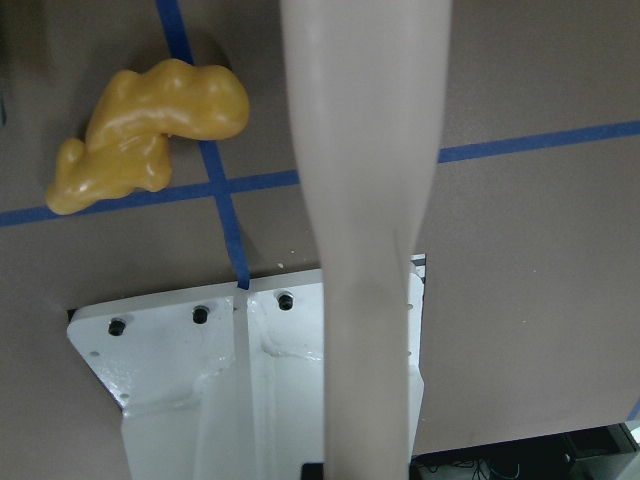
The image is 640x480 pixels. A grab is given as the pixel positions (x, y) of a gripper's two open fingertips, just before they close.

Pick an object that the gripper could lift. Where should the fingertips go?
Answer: [[74, 82], [188, 182]]

